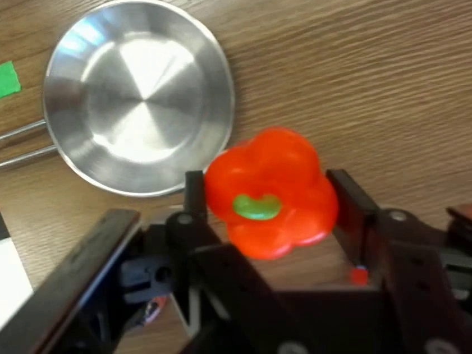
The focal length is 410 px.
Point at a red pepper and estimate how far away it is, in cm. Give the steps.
Position in the image: (270, 190)
Edges: (221, 220), (320, 170)
Apparent size = sqrt((320 - 221)**2 + (220 - 170)**2) = 111 px
Actual size ~ 4.6 cm
Depth = focal length * actual size / apparent size = 410 * 4.6 / 111 = 17.0 cm
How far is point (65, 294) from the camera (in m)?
0.09
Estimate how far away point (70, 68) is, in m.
0.31
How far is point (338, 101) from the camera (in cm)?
31.0
